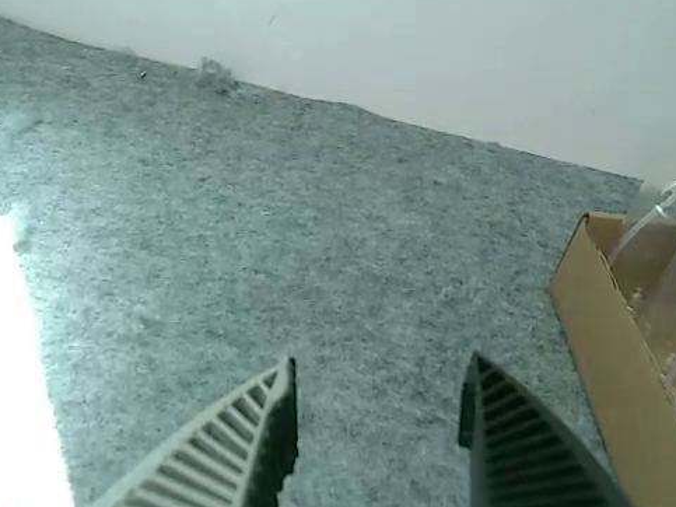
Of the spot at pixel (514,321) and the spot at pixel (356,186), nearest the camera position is the spot at pixel (514,321).
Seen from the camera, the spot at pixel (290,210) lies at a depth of 38 cm.
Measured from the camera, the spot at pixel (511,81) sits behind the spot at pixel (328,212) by 7 cm.
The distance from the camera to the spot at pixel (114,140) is 41 cm.
